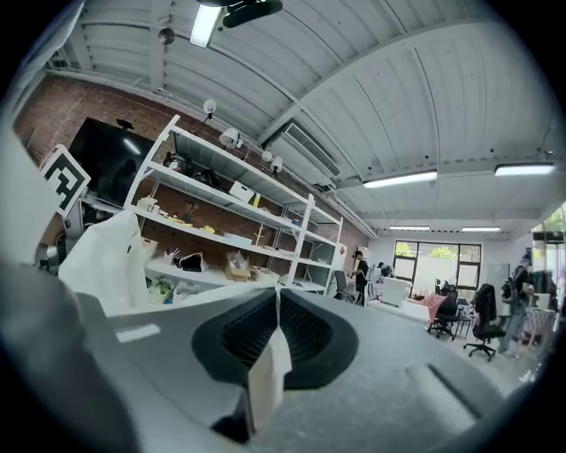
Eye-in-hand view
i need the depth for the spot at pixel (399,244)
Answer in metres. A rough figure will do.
The spot at pixel (399,244) is at a depth of 4.16 metres.
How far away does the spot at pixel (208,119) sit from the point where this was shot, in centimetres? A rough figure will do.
The estimated depth of the spot at pixel (208,119) from the camera is 153 centimetres.
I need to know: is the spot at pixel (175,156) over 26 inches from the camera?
Yes
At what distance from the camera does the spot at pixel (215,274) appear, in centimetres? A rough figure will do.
The distance from the camera to the spot at pixel (215,274) is 131 centimetres.
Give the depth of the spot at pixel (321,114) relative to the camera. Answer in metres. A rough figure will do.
The depth of the spot at pixel (321,114) is 1.44 metres.
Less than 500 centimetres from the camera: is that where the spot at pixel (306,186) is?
Yes
